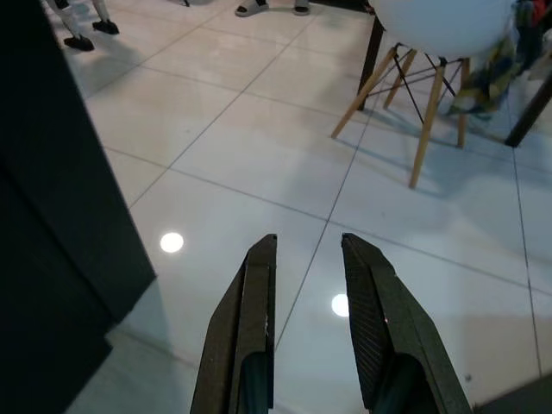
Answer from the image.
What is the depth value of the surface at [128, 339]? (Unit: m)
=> 0.754 m
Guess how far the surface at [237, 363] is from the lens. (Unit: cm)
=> 6.7 cm
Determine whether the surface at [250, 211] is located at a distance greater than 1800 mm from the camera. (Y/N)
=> N
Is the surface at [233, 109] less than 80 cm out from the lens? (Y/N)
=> N
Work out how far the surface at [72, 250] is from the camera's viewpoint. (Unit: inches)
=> 22.5 in
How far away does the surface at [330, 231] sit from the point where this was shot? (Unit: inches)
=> 37.1 in
